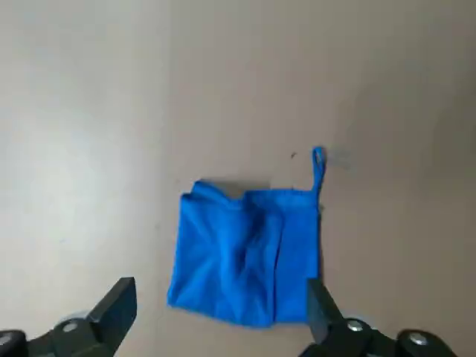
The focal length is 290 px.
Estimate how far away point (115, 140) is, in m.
0.293
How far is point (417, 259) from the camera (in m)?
0.291
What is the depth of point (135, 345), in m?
0.341
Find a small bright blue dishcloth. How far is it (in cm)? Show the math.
Position in the image: (247, 254)
Edges: (178, 231), (318, 239)
Apparent span = √((318 - 178)² + (239 - 231)²) = 140 px
Physical span ≈ 14.2 cm
Distance from the camera = focal length · physical span / apparent span = 290 · 14.2 / 140 = 29.4 cm
